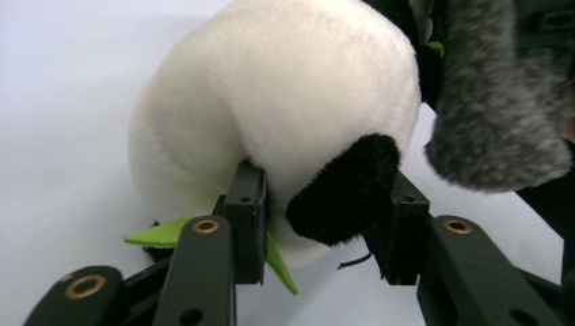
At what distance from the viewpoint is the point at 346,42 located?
84 millimetres

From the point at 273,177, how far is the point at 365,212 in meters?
0.03

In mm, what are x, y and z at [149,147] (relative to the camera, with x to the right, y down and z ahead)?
(-51, -6, 108)

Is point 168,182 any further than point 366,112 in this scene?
Yes

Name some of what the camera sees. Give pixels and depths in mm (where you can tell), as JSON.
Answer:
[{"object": "green felt leaf", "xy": [160, 235]}, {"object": "black plush paw", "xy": [346, 194], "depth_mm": 80}]

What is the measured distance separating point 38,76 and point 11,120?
0.119 ft

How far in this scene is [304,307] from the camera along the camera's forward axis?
0.566ft

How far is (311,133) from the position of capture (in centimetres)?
8.5

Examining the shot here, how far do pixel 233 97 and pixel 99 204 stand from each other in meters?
0.11

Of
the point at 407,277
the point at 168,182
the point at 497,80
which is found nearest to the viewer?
the point at 407,277

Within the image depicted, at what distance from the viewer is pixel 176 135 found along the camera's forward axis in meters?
0.10

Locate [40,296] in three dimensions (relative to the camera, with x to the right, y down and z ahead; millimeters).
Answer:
(-101, 54, 119)

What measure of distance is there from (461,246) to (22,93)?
0.720 ft

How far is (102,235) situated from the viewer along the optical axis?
0.14 metres

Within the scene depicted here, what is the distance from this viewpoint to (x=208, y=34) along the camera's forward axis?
0.09m

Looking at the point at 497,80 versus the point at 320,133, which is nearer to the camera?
the point at 320,133

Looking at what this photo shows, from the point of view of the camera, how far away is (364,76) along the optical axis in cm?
8.4

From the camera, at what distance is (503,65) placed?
0.14 m
